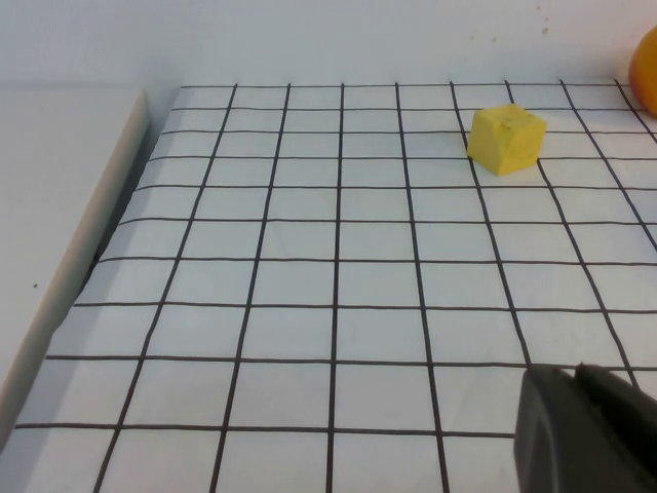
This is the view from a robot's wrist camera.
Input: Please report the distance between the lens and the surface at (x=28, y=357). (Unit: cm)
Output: Roughly 34.8 cm.
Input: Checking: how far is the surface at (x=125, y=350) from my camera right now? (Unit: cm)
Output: Roughly 35.1 cm.
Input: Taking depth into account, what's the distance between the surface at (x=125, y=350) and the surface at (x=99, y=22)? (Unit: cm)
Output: Roughly 34.7 cm.
